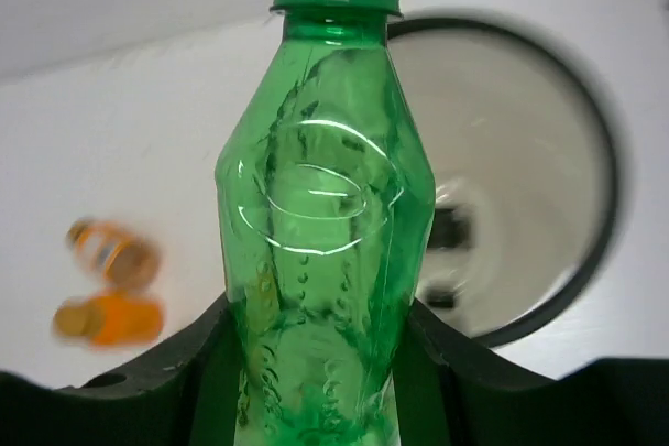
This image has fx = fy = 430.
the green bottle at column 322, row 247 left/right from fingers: 2 millimetres to the right.
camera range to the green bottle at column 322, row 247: 99 millimetres.
